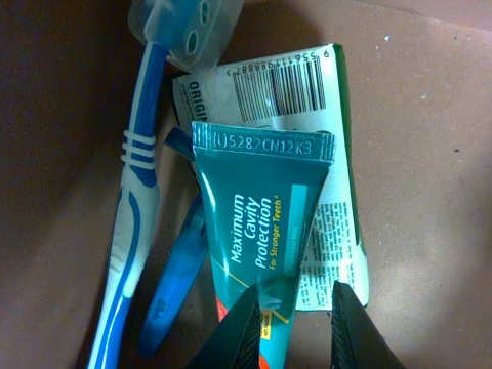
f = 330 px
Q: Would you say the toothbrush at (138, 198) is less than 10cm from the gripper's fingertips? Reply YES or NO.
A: YES
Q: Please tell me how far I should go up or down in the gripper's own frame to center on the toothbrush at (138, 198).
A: up: 2.9cm
